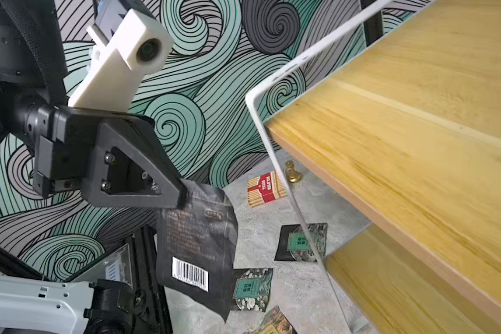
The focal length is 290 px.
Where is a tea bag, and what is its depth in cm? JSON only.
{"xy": [196, 252], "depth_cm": 22.2}
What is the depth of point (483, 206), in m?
0.111
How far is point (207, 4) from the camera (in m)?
0.578
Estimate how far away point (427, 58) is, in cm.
17.5
